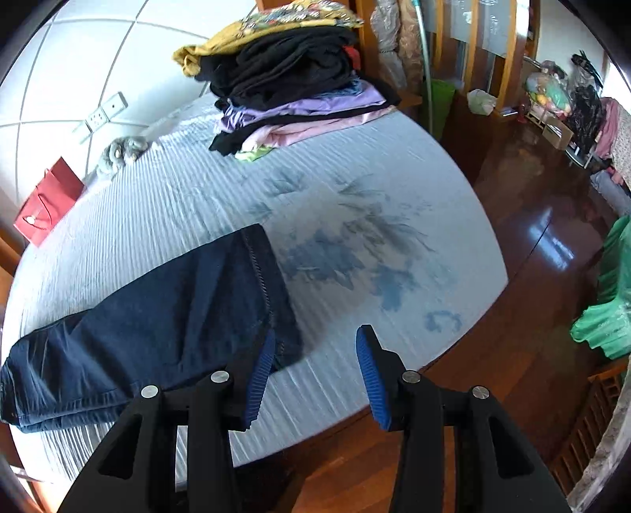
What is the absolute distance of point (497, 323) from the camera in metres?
0.750

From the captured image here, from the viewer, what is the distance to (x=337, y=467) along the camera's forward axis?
573 millimetres

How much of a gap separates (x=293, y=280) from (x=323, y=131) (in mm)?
235

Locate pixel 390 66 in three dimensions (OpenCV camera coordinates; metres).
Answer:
(0.347, -0.897, 0.757)

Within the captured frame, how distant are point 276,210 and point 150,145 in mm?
454

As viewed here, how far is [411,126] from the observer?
1.012ft

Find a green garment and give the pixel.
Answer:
(607, 311)

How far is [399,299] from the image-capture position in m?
0.190

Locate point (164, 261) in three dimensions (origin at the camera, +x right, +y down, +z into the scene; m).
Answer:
(-0.171, -0.008, 0.246)

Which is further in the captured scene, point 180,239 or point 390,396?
point 180,239

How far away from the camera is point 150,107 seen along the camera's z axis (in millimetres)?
599

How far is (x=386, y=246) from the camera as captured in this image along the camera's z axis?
0.215 meters

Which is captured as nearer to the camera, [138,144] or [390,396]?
[390,396]

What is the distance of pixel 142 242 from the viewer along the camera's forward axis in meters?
0.269

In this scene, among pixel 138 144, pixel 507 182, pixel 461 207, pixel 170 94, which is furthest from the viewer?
pixel 507 182

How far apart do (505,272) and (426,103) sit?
1124 mm

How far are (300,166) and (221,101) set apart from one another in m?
0.270

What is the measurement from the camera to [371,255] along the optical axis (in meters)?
0.213
